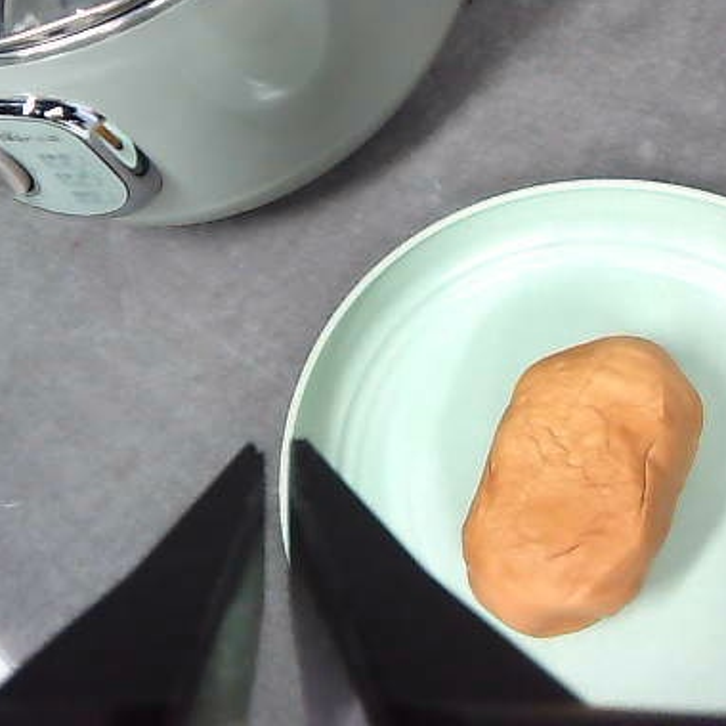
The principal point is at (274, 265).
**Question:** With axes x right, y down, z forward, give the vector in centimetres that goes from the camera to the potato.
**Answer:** [7.7, 7.0, 23.0]

